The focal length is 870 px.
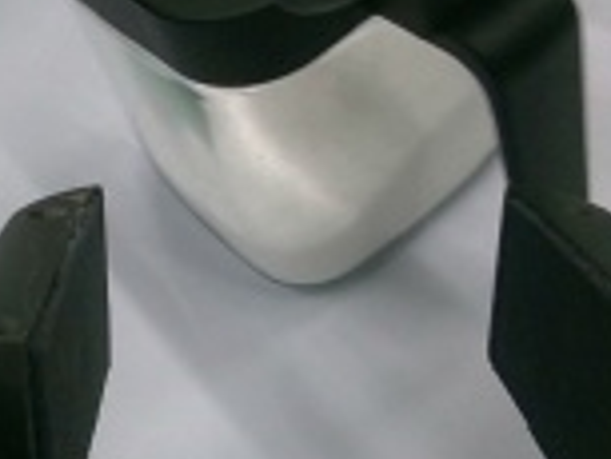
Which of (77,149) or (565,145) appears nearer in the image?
(565,145)

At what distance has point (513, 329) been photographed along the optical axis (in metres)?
0.100

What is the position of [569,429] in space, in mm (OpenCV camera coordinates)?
(26, 20, 88)

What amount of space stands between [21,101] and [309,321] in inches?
4.49

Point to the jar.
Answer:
[297, 137]

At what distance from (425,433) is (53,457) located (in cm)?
10.4

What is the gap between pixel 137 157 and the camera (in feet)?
0.724

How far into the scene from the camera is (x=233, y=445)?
0.561 ft

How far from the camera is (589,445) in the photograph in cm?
8.4

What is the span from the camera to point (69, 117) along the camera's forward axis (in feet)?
0.767

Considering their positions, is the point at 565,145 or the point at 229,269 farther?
the point at 229,269

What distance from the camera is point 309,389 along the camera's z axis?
0.175 m

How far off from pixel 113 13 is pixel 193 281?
2.85 inches

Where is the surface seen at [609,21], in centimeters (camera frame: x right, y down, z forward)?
(7.4, -5.1, 21.8)

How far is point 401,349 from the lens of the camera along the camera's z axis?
0.580 feet

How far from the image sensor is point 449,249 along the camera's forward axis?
0.617ft

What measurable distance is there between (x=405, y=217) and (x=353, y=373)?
0.120 feet

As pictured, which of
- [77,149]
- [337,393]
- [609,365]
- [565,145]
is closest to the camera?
[609,365]
